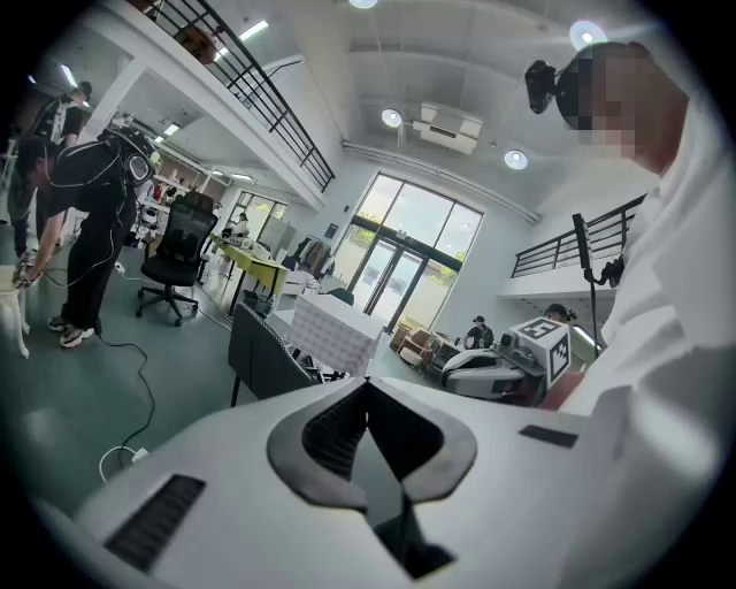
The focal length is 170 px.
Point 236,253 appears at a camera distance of 173.0 centimetres.
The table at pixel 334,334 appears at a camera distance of 125.8 centimetres.
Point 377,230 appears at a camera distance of 498.4 centimetres.
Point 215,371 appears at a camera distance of 101.4 centimetres.
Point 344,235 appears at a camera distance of 512.9 centimetres.
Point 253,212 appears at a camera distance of 565.5 centimetres.
